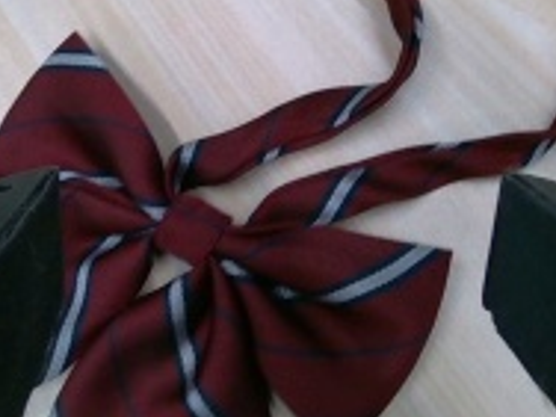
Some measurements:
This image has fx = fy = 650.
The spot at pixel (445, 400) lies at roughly 17 centimetres from the camera.
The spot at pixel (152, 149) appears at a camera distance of 17 centimetres.
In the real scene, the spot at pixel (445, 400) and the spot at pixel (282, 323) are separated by 5 centimetres, point to point.
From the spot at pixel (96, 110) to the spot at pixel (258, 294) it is 7 centimetres.
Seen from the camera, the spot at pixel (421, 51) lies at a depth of 19 centimetres.
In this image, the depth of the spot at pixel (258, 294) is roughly 16 centimetres.
